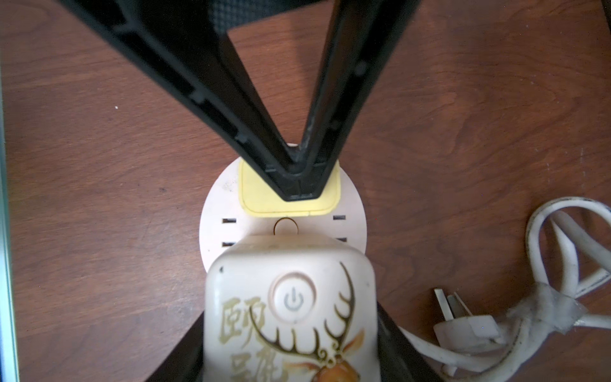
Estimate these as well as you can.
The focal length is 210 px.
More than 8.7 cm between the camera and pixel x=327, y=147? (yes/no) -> no
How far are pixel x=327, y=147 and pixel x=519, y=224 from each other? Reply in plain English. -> I'd say 19.6 cm.
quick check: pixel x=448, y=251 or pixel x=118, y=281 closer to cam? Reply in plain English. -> That would be pixel x=118, y=281.
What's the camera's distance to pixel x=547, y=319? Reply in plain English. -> 13.6 cm or so.
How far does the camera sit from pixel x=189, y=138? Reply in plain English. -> Pixel x=189, y=138 sits about 14.8 cm away.
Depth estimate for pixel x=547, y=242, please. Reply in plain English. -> About 16.9 cm.
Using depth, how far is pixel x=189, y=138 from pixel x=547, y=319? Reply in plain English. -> I get 25.8 cm.
